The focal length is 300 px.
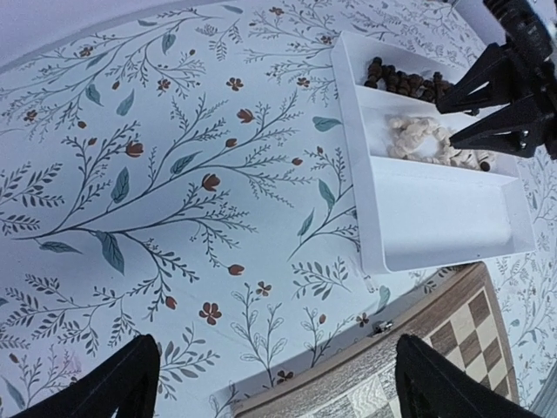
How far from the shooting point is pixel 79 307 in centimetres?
18.6

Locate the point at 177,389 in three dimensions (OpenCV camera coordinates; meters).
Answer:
(-0.074, 0.140, 0.187)

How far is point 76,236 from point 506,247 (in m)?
0.48

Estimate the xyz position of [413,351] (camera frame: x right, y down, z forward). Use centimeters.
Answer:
(4.4, 4.7, 8.0)

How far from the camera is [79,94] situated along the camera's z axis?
0.768 feet

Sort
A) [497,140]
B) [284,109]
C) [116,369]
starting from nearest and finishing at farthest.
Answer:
[116,369]
[497,140]
[284,109]

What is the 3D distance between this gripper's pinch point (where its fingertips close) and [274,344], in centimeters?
13.5

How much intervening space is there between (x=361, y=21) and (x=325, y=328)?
1.331ft

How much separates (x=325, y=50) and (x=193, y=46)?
155 millimetres

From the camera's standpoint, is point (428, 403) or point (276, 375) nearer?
point (428, 403)

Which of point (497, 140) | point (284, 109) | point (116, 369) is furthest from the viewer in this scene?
point (284, 109)

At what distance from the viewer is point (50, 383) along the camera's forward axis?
16.0cm

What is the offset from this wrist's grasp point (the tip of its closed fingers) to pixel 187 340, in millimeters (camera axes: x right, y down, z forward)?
(-67, 50, 108)

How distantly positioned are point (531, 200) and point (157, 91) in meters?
0.55

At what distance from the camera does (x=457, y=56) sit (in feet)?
1.37

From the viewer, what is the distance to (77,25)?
0.26m

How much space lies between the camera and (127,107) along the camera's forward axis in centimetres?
24.3

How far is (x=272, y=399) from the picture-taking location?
18.2 centimetres

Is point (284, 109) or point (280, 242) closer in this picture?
point (280, 242)

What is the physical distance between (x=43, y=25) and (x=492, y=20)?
0.84 m

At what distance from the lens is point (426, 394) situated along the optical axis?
0.07 metres

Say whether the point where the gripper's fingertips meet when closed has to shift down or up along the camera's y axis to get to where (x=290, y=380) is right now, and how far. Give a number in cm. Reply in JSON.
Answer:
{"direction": "down", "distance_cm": 8.5}

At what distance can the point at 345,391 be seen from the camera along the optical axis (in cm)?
19.3

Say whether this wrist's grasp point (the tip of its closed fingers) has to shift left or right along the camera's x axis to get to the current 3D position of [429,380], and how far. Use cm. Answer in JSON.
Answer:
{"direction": "right", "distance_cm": 4.4}

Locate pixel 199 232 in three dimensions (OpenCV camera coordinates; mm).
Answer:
(-60, 22, 228)

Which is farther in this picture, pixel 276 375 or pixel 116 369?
pixel 276 375

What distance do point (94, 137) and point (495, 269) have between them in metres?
0.47
